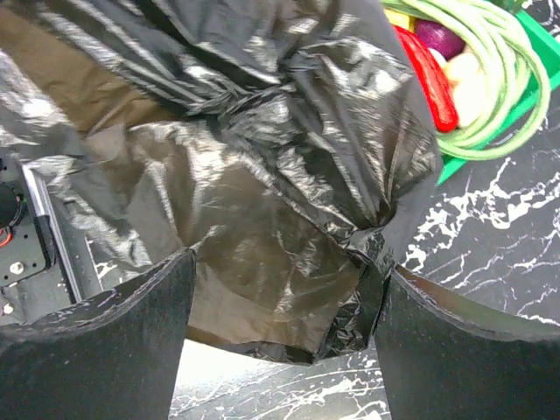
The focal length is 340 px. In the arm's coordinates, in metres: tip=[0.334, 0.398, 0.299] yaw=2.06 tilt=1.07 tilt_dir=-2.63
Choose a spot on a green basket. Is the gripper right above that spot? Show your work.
Green basket: at (547, 47)
Where the gripper would land: (294, 273)
Gap right in the picture: about 0.294 m
Gap up in the picture: about 0.249 m
Picture right, in the arm's axes = (cos(yaw), sin(yaw)) = (cos(2.06), sin(2.06)) = (-0.470, 0.883)
Picture up, in the arm's axes = (-sin(yaw), cos(yaw)) = (-0.883, -0.470)
Move = gap right * picture right + gap up * picture up = 0.294 * (-0.470, 0.883) + 0.249 * (-0.883, -0.470) = (-0.358, 0.143) m
Target = tip + move = (0.334, 0.398) + (-0.358, 0.143) = (-0.024, 0.541) m
Distance to move = sqrt((-0.358)^2 + 0.143^2) = 0.386 m
Lined up (within 0.02 m)? 0.386 >= 0.02, so no
